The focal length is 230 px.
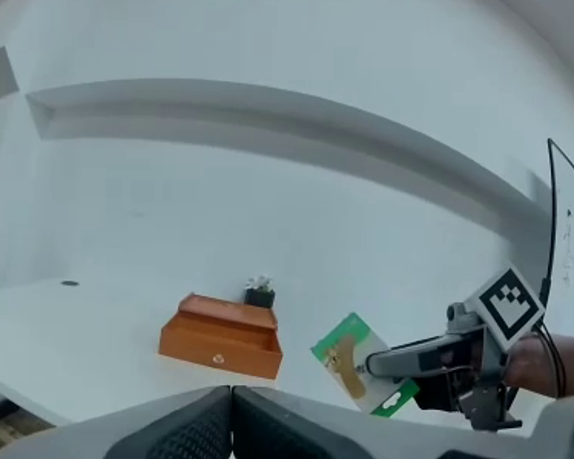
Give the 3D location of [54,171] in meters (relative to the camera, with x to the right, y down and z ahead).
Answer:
(-1.022, -0.332, 0.739)

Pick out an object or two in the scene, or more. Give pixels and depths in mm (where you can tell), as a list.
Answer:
- orange box (221, 335)
- bandage box (355, 355): 269 mm

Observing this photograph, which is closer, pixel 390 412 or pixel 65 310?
pixel 390 412

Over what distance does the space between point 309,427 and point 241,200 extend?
0.850 metres

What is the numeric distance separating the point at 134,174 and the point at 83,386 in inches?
32.13

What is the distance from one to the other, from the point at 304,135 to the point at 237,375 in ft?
2.898

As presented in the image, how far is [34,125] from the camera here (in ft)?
2.236

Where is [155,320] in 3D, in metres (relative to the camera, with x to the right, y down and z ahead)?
(-0.381, 0.260, 0.569)

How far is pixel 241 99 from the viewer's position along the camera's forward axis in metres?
0.834

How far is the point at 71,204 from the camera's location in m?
0.741

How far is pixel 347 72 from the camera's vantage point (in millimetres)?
811

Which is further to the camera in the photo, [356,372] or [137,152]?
[137,152]

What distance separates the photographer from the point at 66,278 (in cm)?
69.7

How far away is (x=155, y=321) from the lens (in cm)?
56.2

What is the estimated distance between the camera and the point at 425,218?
1.019 m

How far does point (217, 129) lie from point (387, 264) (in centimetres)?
87.3

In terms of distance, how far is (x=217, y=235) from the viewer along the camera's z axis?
841 mm
